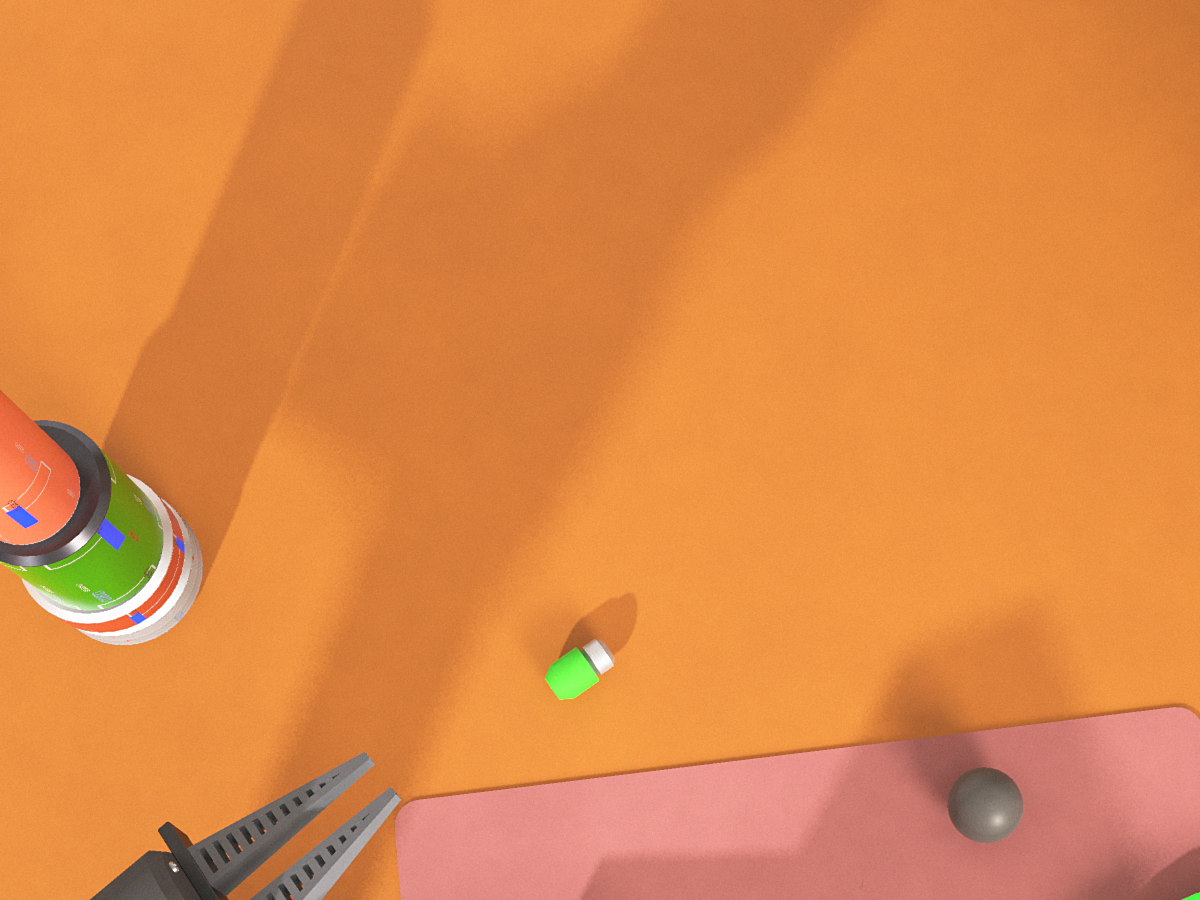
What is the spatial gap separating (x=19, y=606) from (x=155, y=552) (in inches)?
5.17

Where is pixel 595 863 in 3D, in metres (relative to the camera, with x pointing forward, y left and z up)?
(1.094, 0.002, -0.224)

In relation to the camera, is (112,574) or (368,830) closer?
(368,830)

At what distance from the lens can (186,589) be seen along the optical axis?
1.121 meters

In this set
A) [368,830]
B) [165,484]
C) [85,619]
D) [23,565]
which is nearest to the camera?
[368,830]

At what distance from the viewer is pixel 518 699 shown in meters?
1.122

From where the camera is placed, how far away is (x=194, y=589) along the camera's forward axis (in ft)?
3.724

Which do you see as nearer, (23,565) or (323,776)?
(323,776)

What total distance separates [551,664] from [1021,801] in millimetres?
262

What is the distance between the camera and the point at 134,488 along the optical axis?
3.407 feet

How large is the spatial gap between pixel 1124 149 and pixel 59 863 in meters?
0.736

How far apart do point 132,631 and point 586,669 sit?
0.821ft

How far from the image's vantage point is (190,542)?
3.688ft

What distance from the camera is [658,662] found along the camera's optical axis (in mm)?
1125

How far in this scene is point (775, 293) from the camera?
1184 mm

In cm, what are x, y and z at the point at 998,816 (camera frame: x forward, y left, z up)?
(105.4, -20.8, -19.1)

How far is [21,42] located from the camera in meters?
1.253
